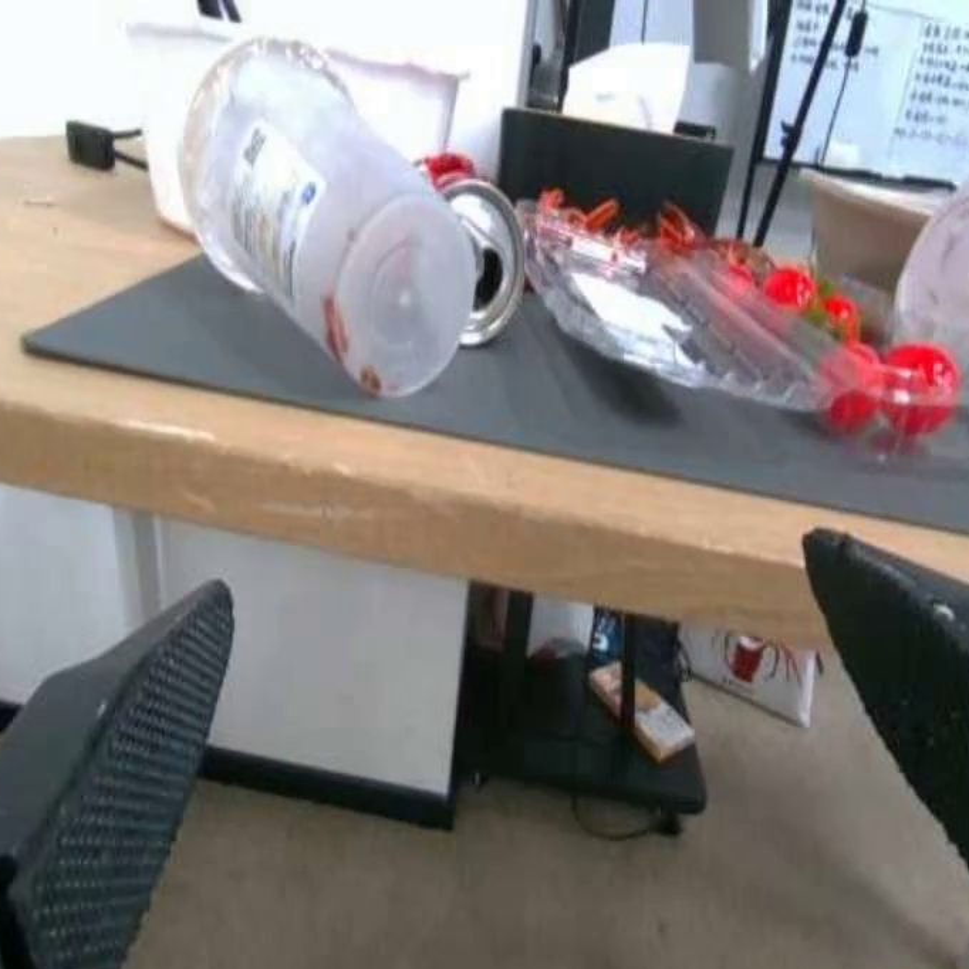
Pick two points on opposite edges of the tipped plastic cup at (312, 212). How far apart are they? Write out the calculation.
Actual size ≈ 13.9 cm
Edge pixels: (201, 87), (448, 365)
Apparent size = √((448 − 201)² + (365 − 87)²) = 372 px
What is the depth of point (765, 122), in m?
2.262
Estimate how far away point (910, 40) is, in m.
2.178
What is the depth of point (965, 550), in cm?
20.5
